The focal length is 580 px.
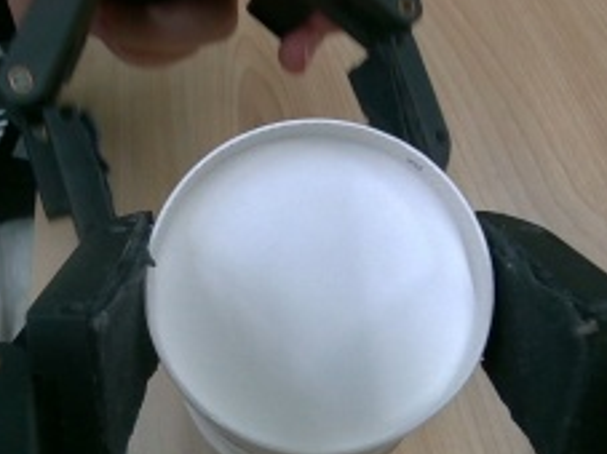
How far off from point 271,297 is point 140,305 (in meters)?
0.019

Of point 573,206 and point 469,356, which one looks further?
point 573,206

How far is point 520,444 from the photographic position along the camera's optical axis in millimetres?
203

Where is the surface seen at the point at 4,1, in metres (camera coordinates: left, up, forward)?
(0.074, 0.055, 0.137)

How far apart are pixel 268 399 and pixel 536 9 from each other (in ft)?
0.959

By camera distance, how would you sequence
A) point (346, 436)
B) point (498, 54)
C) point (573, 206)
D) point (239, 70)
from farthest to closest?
point (239, 70), point (498, 54), point (573, 206), point (346, 436)

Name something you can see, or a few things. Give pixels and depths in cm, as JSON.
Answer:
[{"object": "cup", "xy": [316, 292], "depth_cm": 8.7}]

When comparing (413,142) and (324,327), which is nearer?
(324,327)

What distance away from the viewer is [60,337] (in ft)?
0.218

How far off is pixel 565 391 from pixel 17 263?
0.270 metres

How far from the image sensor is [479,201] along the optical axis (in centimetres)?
25.4

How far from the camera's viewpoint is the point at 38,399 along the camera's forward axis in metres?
0.066

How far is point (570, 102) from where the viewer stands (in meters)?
0.273

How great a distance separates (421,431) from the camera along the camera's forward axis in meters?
0.210

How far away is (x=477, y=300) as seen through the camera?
8.7 centimetres

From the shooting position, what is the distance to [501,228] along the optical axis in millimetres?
94

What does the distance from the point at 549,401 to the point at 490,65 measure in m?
0.245

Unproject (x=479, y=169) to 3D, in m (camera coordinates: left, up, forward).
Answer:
(-0.077, 0.025, 0.262)
